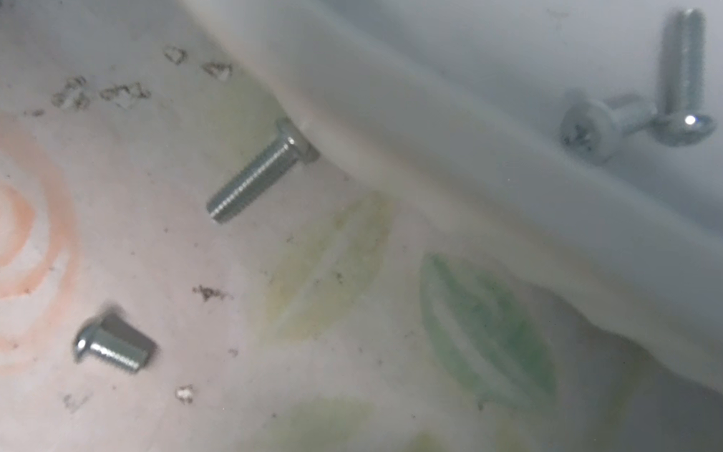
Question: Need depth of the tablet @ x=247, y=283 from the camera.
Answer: no tablet in this image

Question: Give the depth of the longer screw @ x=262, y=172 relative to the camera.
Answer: about 9.9cm

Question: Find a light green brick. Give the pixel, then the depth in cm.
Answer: no light green brick in view

